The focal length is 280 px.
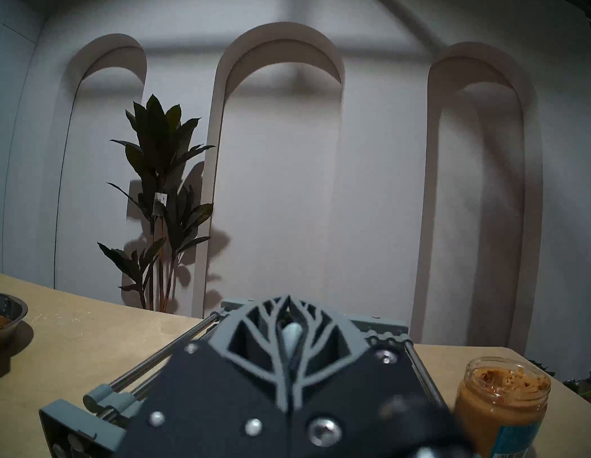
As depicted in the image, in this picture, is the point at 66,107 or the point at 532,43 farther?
the point at 66,107

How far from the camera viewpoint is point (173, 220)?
1.510 metres

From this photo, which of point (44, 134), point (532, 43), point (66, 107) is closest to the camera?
point (532, 43)

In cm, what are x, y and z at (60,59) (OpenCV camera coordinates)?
(-180.9, -130.2, 166.2)

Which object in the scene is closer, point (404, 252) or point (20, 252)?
point (404, 252)

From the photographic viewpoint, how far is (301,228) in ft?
5.775

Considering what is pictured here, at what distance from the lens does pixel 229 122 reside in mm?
1792

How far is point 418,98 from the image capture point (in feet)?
5.000

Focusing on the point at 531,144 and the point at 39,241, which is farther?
the point at 39,241

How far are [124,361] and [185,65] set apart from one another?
1835 millimetres

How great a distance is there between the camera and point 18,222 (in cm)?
169.6

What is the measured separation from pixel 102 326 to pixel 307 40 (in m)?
1.970

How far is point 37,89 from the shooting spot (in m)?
1.676

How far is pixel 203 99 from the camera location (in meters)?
1.595

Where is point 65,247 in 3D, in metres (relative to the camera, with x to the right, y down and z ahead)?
(-1.765, 0.154, 1.871)

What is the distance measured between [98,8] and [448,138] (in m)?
2.779

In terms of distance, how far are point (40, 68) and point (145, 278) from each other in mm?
1979

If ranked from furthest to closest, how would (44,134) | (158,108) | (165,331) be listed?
1. (44,134)
2. (158,108)
3. (165,331)

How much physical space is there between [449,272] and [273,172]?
1302mm

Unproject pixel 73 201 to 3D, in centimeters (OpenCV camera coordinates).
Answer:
(-168.4, -20.0, 186.1)

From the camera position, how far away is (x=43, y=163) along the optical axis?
168.8 centimetres

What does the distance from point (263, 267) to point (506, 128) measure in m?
1.906

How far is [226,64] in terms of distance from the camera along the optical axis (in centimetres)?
167.5
